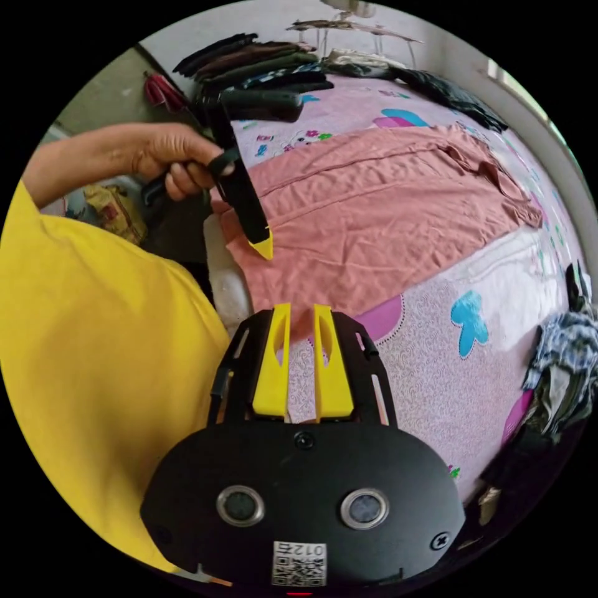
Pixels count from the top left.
What distance is pixel <235, 299> from the camera at? Reply in plain English. It's about 19.2 centimeters away.
Who is nearer to the camera, pixel <428, 341> or pixel <358, 161>? Reply in plain English. I'd say pixel <428, 341>.
Estimate the true distance between pixel <235, 299> and pixel <429, 434>. Reply in plain English. My estimate is 28.7 centimeters.
